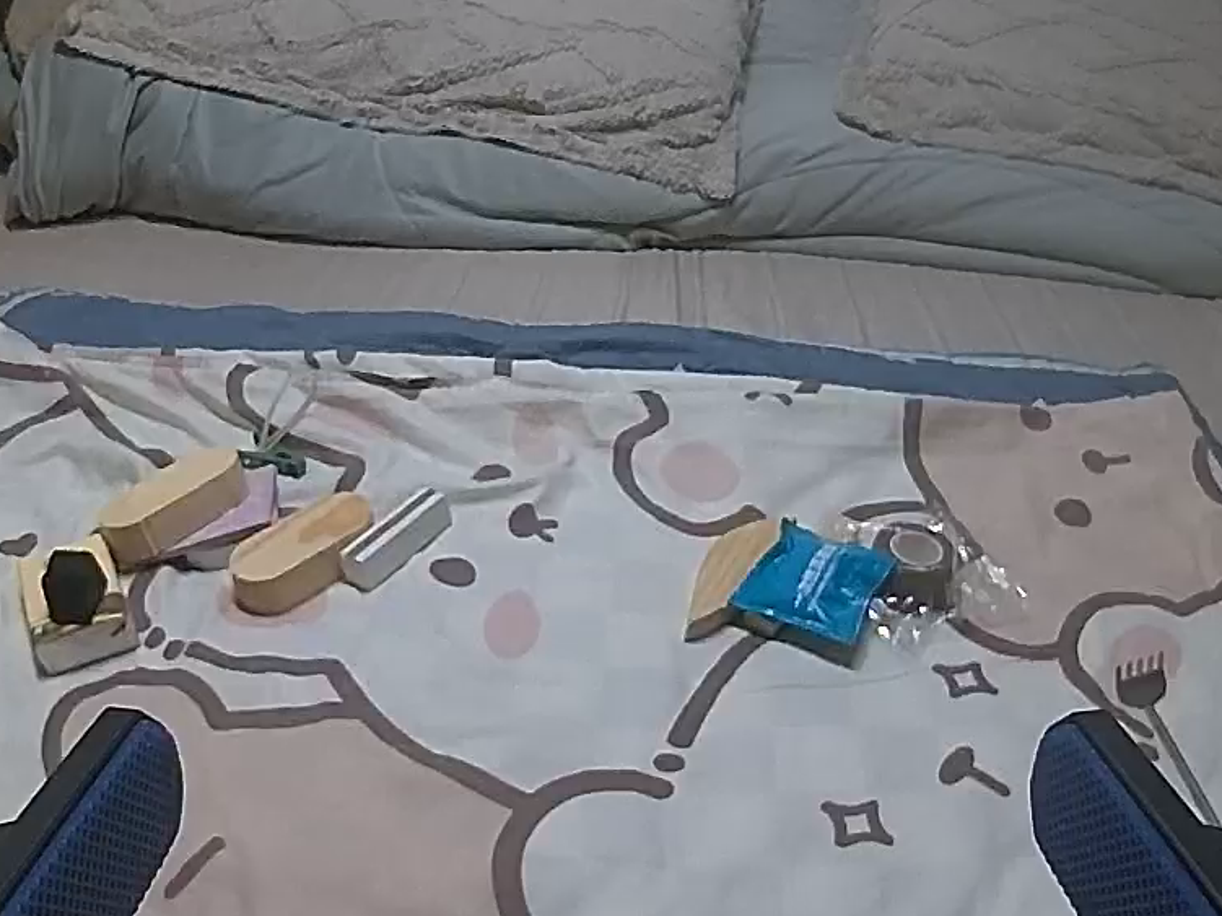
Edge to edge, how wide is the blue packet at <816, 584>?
2.3 inches
